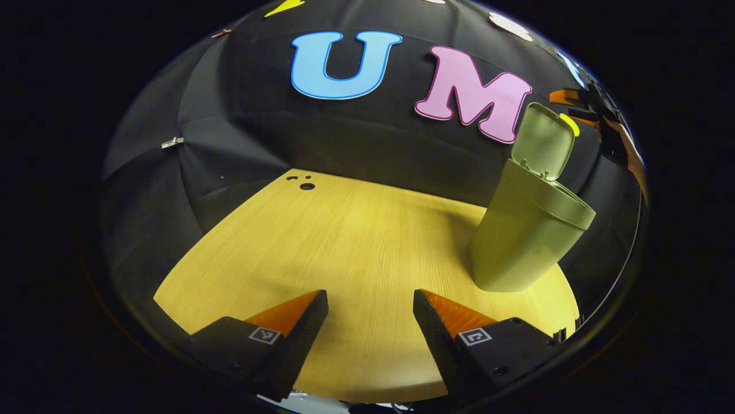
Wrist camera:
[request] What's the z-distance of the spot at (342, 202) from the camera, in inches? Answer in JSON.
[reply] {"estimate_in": 22.8}
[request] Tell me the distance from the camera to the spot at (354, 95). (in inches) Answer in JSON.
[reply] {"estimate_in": 17.3}
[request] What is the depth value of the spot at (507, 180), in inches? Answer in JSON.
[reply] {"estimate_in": 11.9}
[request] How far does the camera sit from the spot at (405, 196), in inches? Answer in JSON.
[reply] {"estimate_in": 26.7}
